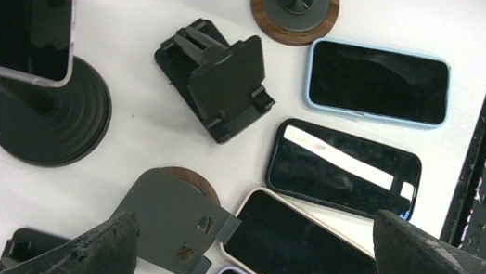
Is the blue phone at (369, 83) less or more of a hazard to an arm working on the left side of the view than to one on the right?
less
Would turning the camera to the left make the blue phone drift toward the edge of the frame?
yes
